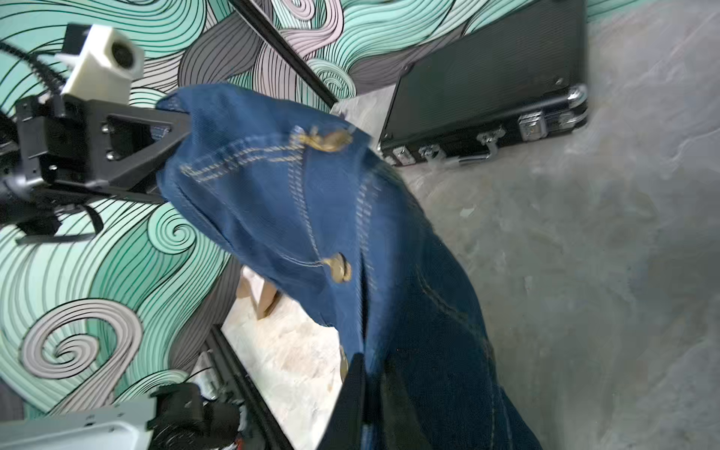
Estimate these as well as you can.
[request] distance camera the point at (244, 418)
(in inches)
[reply] 18.5
[request] Who's farther from the camera here, the point at (552, 158) or the point at (514, 372)?
[reply] point at (552, 158)
[request] Pick the farther one: the point at (363, 426) or the point at (621, 121).
[reply] point at (621, 121)
[request] Depth reading at the point at (380, 50)? (in inches)
[reply] 24.1
[request] How far would I have to move to get from the point at (621, 148) to the point at (514, 372) in a straight line? (in inches)
[reply] 9.6
[request] Compute the depth of the point at (621, 148) in camera coordinates. (in inches)
[reply] 10.5
[request] How far apart, point to point, are the point at (244, 418) and the point at (552, 158)? (in inches)
[reply] 24.9
